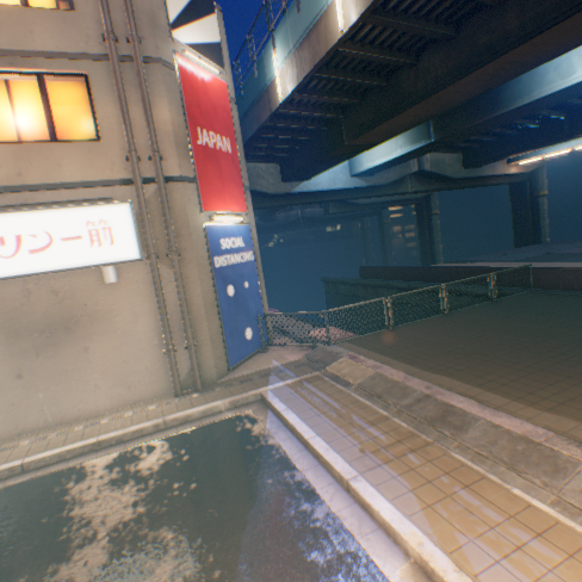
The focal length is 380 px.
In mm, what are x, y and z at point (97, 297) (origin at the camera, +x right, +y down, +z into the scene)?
(-4857, 163, 9852)

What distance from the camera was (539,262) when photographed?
23339mm

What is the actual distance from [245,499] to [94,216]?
290 inches

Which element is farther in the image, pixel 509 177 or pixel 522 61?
pixel 509 177

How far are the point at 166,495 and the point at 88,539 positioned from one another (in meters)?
1.17

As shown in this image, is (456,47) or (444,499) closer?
(444,499)

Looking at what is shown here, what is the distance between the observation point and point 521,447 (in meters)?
5.51

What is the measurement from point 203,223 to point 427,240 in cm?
4596

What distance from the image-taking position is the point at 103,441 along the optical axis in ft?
28.1

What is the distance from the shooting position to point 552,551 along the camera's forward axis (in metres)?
3.97

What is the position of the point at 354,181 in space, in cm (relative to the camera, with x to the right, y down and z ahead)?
(481, -813, 2819)

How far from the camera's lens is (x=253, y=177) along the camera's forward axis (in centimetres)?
2537

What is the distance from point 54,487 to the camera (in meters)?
7.33

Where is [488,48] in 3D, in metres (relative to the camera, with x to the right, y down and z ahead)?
(5.59, -6.85, 10.48)

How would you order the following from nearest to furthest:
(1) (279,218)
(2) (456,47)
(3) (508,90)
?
(2) (456,47) < (3) (508,90) < (1) (279,218)

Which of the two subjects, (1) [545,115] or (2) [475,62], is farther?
(1) [545,115]

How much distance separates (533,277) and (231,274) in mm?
12713

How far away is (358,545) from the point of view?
188 inches

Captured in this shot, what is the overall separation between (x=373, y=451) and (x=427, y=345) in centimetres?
528

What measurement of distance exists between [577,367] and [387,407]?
4161 mm

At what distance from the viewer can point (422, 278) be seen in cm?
2224

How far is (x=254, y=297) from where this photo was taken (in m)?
13.3

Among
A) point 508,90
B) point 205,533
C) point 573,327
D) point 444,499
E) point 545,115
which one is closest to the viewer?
point 444,499
